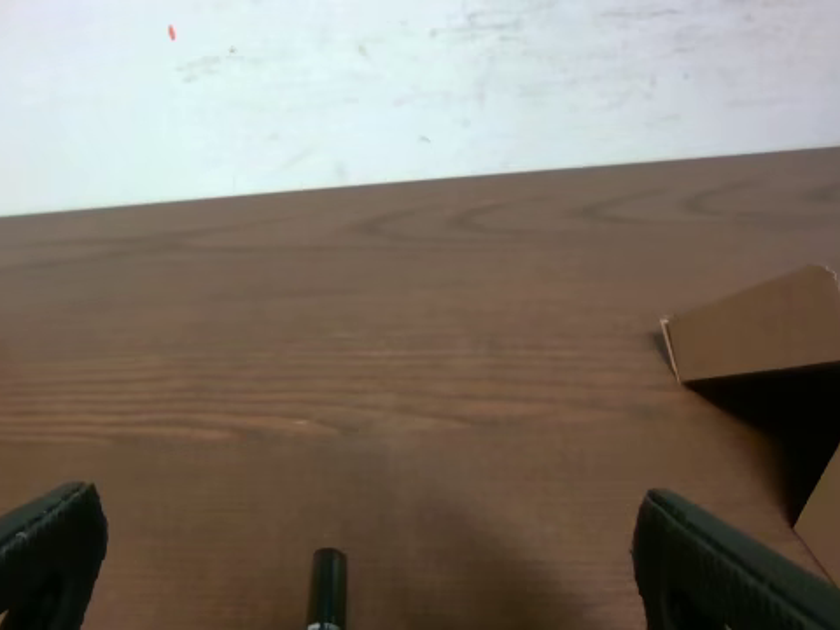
which way to nudge the arm for the container located at (779, 329), left or right
Right.
Along the approach vector, what's the offset from the TCP to the container located at (779, 329)? In centimeters, please.
14.1 cm.
